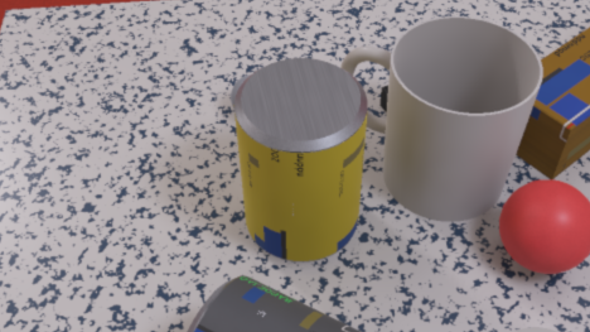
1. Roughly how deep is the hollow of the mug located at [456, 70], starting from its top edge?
9.5 centimetres
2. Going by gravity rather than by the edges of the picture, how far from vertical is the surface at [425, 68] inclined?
2 deg
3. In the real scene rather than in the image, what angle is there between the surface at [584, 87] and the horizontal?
0 deg
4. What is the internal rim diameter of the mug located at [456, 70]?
8.6 centimetres
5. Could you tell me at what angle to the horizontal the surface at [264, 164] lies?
90 deg
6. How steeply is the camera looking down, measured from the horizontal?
49 deg
